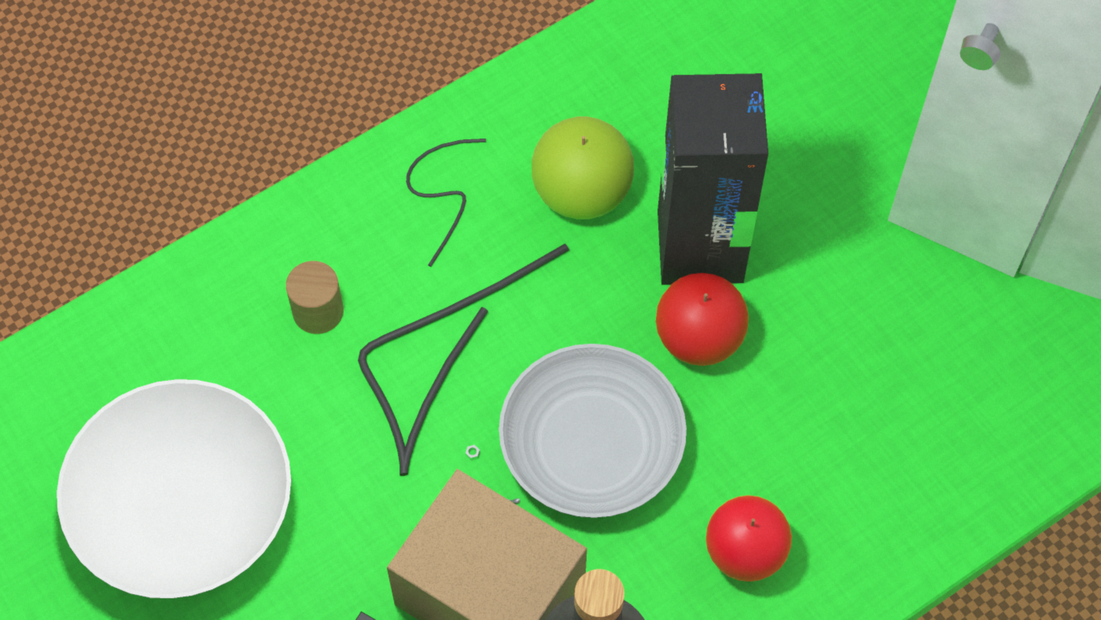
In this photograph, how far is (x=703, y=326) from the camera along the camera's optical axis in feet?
5.241

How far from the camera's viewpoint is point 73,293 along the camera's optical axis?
2.631 meters

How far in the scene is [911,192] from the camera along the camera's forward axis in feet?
5.418

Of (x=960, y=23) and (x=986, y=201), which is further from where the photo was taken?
(x=986, y=201)

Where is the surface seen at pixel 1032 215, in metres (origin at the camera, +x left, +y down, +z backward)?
(-0.370, -0.073, -1.594)

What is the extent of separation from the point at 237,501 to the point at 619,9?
544mm

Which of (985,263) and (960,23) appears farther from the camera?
(985,263)

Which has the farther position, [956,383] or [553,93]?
[553,93]

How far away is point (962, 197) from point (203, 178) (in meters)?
1.333

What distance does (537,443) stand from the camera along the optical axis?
1.616m

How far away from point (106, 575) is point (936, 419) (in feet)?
2.121

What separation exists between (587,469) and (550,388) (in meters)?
0.071

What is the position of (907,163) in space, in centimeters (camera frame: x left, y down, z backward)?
(-27.8, -11.4, -161.9)

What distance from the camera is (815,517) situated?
1.597 meters

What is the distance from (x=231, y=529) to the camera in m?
1.586

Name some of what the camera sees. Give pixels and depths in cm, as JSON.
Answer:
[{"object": "cylinder", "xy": [314, 297], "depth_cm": 162.2}, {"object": "box", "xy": [711, 175], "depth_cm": 152.0}]

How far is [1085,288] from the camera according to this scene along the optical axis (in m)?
1.671

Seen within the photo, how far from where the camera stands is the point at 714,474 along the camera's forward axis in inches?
63.45
